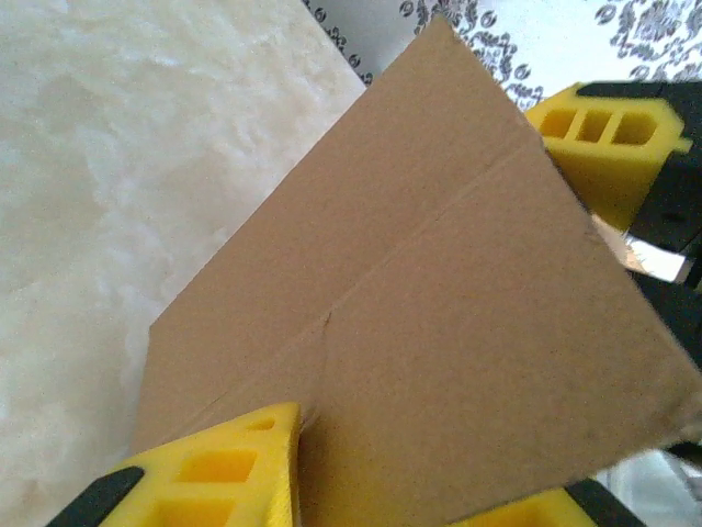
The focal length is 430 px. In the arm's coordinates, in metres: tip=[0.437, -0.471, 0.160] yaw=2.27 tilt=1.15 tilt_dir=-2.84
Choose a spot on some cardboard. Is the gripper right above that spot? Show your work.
Cardboard: pixel (422, 290)
Going straight down, the gripper lands at: (137, 470)
Error right in the image ≈ -0.007 m (as if seen from straight overhead; perspective puts the point's pixel right of the landing spot)
Error up in the image ≈ 0.019 m
Image right, in the arm's axes = (cos(yaw), sin(yaw)) = (cos(2.27), sin(2.27)) = (-0.644, 0.765)
Image up, in the arm's axes = (-sin(yaw), cos(yaw)) = (-0.765, -0.644)
Move = error right × image right + error up × image up = -0.007 × (-0.644, 0.765) + 0.019 × (-0.765, -0.644) = (-0.010, -0.018) m
Target = tip + move = (0.437, -0.471) + (-0.010, -0.018) = (0.427, -0.489) m
Length of the move = √((-0.010)² + (-0.018)²) = 0.021 m
Lined up (within 0.02 m)? 0.021 ≥ 0.02, so no
